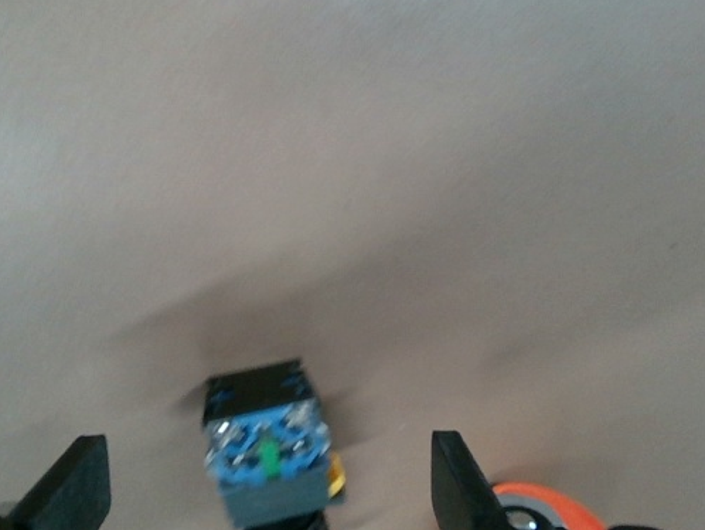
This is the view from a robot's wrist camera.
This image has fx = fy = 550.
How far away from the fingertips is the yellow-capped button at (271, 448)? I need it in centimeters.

0.4 cm

